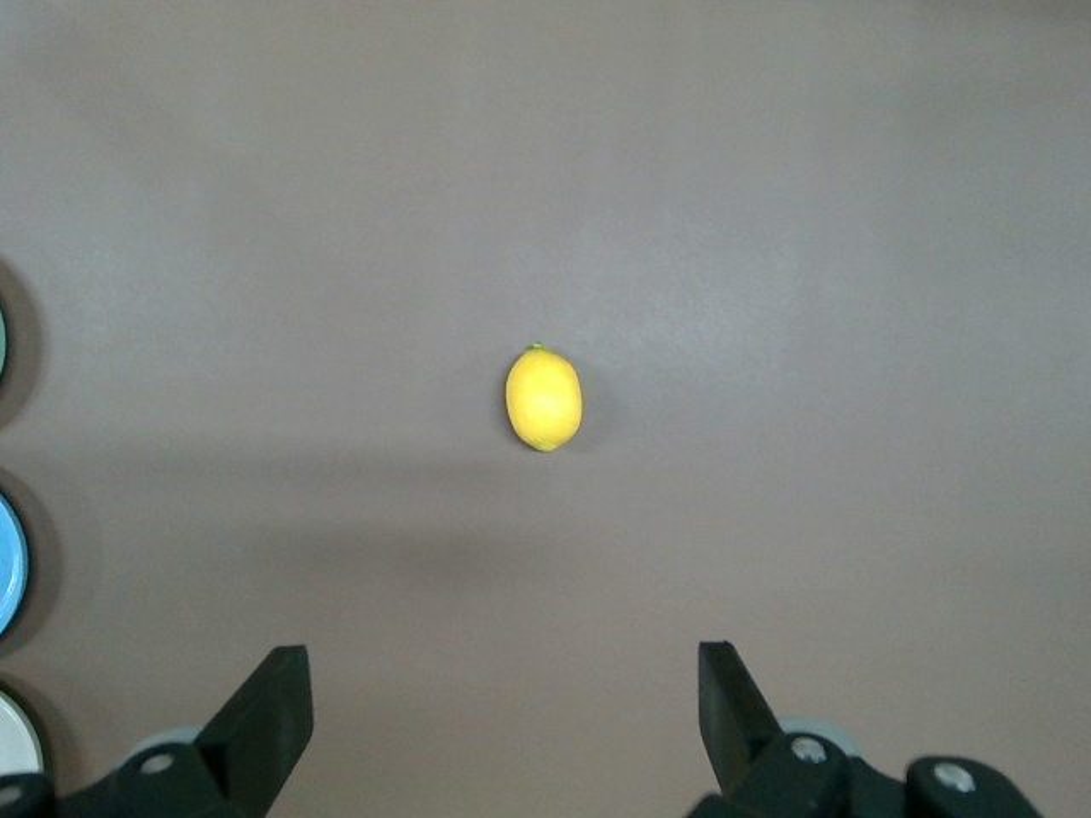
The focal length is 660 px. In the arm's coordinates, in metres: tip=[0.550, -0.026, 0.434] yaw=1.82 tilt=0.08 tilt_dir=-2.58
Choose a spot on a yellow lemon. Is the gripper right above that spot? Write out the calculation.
Yellow lemon: pixel (542, 399)
Where the gripper would land: (544, 456)
Gap right in the picture: about 0.000 m
Gap up in the picture: about 0.053 m
Picture right, in the arm's axes = (cos(yaw), sin(yaw)) = (cos(1.82), sin(1.82)) = (-0.247, 0.969)
Picture up, in the arm's axes = (-sin(yaw), cos(yaw)) = (-0.969, -0.247)
Move = gap right * picture right + gap up * picture up = 0.000 * (-0.247, 0.969) + 0.053 * (-0.969, -0.247) = (-0.051, -0.013) m
Goal = tip + move = (0.550, -0.026) + (-0.051, -0.013) = (0.499, -0.039) m
Distance to move = sqrt((-0.051)^2 + (-0.013)^2) = 0.053 m
Lined up (within 0.02 m)? 0.053 >= 0.02, so no
